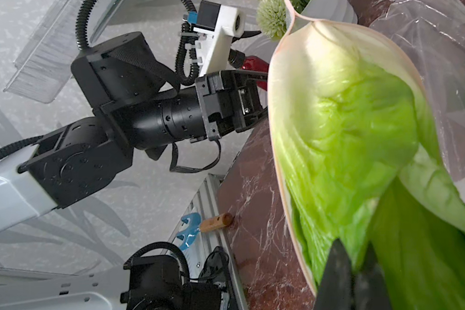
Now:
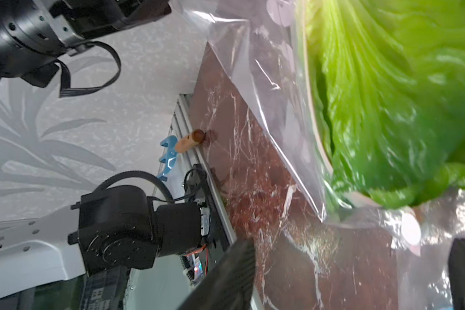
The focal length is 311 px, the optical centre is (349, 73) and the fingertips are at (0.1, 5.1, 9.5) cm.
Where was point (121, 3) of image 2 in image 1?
[245, 117]
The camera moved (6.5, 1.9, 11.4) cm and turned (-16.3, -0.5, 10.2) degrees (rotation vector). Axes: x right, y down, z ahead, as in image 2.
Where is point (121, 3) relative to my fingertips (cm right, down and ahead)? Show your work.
In image 1: (245, 117)
Lens distortion: small
With the camera's turn undone = (245, 117) rotated by (16.3, 0.5, -10.2) degrees = (250, 46)
Disparity in x = 250 − 121 = 129 px
Pixels from centre = 250 − 349 = -99 px
Depth = (focal length × move right − pixels from centre × move ahead) ÷ disparity = (311 × 6.5 − (-99) × 11.4) ÷ 129 = (2021.5 − (-1128.6)) ÷ 129 = 3150.1 ÷ 129 = 24.4 cm
Right of the camera ≈ -17.9 cm
Down from the camera ≈ -5.1 cm
Offset = (right, down, depth) − fingertips = (-17.9, -5.1, 24.4) − (0.1, 5.1, 9.5) = (-18.0, -10.2, 14.9) cm
Is that point where the fingertips would close? no
